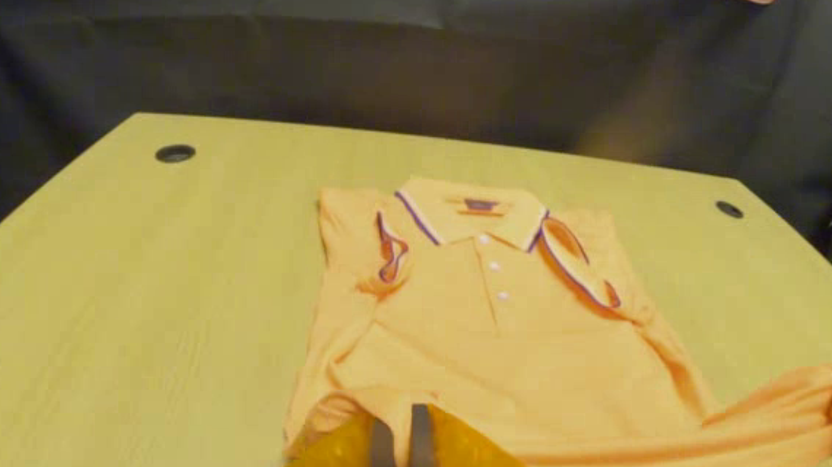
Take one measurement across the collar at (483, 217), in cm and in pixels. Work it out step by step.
Physical span ≈ 16.4 cm
Edge pixels: (404, 207), (540, 225)
Span in the image = √((540 - 404)² + (225 - 207)²) = 137 px
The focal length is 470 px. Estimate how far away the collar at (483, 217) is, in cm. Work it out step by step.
Distance from the camera = focal length × physical span / span in the image = 470 × 16.4 / 137 = 56.3 cm
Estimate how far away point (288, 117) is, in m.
0.81
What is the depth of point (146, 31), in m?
0.72
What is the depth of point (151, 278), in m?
0.39
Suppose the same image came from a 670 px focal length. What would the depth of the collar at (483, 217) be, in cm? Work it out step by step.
Distance from the camera = focal length × physical span / span in the image = 670 × 16.4 / 137 = 80.2 cm
